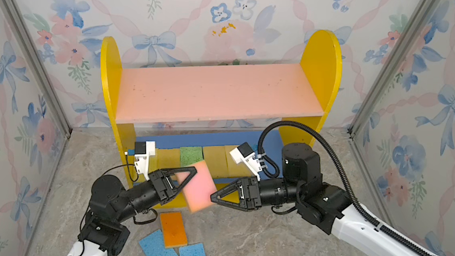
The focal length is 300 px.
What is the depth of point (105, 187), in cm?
55.8
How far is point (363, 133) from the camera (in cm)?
121.7
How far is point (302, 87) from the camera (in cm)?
76.9
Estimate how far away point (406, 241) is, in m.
0.477
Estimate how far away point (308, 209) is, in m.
0.563
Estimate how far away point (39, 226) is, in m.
1.015
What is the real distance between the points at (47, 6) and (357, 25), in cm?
94.5
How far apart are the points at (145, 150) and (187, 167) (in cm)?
10.1
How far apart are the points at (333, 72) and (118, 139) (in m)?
0.513
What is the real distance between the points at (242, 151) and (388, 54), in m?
0.728
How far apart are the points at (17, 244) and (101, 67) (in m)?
0.656
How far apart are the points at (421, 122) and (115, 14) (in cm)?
98.4
